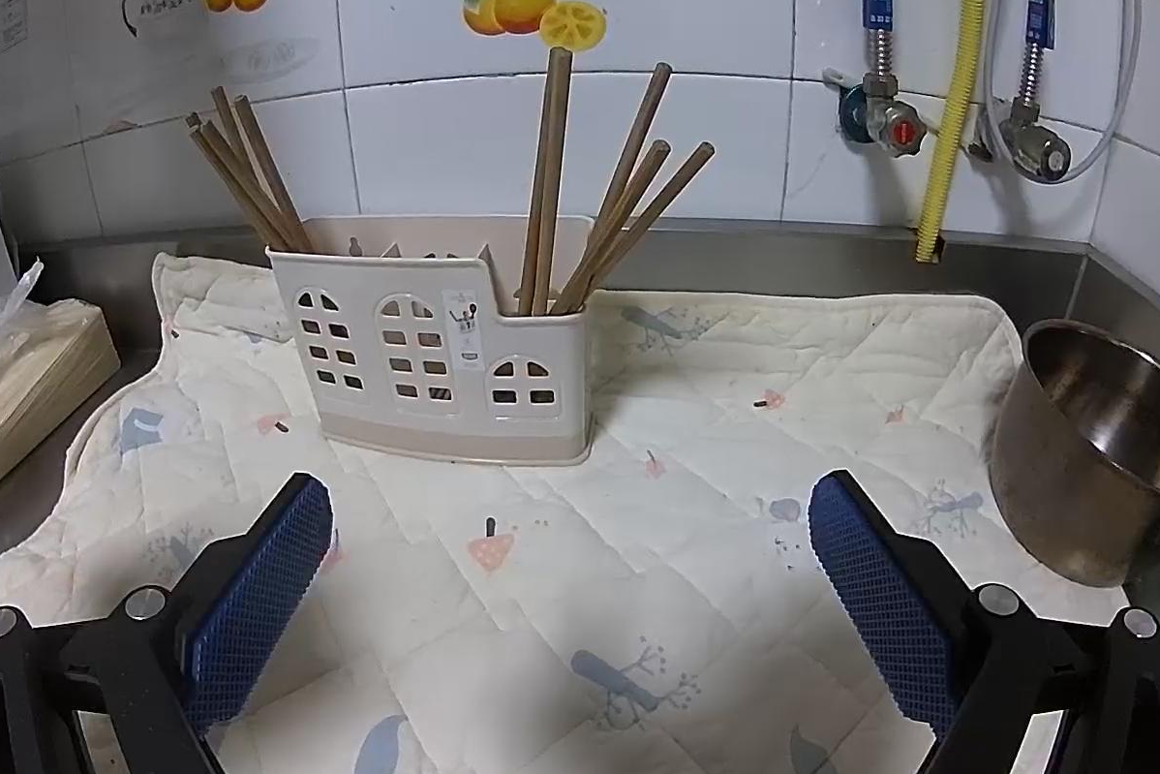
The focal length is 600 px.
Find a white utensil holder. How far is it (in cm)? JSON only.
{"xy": [419, 357], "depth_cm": 34.1}
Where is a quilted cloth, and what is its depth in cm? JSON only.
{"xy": [624, 695], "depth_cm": 22.8}
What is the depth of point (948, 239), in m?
0.397
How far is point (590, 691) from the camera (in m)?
0.231
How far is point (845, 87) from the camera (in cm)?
37.3
